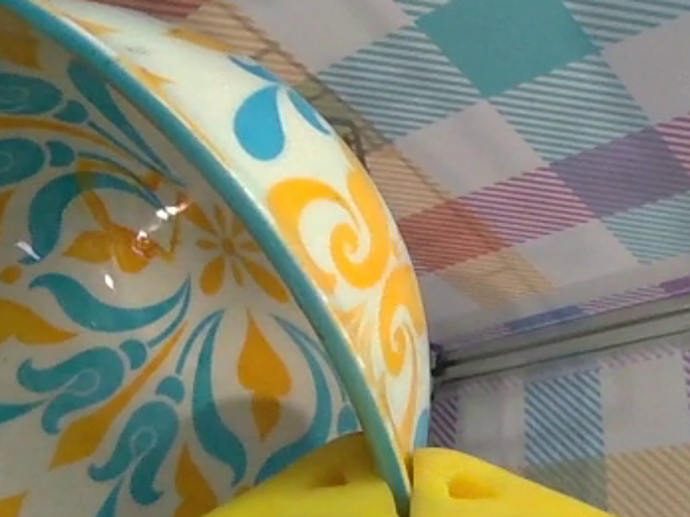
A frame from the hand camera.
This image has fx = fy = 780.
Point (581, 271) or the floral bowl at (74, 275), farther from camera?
point (581, 271)
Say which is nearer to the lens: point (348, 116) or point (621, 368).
point (348, 116)
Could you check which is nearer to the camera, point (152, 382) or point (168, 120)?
point (168, 120)
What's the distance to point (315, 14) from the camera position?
502mm
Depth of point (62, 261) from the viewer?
160mm
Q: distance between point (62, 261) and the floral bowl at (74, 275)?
4mm
